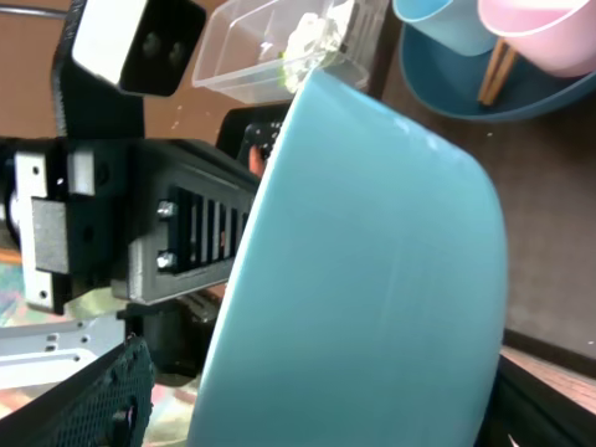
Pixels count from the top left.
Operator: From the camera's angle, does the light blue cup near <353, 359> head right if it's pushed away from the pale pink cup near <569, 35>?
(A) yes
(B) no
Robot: B
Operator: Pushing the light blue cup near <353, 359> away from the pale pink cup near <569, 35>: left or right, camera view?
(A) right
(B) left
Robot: B
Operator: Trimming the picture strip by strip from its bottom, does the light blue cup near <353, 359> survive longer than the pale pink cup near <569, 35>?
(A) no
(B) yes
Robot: A
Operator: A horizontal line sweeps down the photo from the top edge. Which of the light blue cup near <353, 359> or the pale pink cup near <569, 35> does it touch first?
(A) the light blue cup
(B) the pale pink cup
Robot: B
